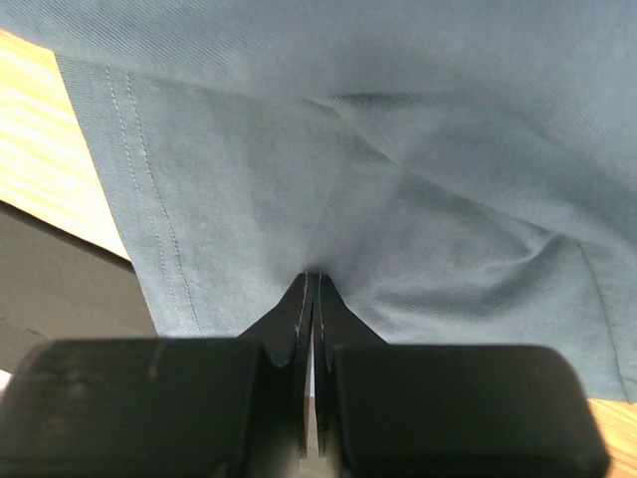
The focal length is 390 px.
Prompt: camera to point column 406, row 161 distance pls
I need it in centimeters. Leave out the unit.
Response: 12.1

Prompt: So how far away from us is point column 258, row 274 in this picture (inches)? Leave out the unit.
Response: 6.0

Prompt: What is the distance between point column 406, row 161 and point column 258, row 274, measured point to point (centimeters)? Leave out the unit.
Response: 7.1

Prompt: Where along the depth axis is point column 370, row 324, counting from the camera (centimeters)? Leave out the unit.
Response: 15.9

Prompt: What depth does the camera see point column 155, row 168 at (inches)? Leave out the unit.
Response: 5.3

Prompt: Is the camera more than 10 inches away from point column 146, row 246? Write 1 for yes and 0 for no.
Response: 0

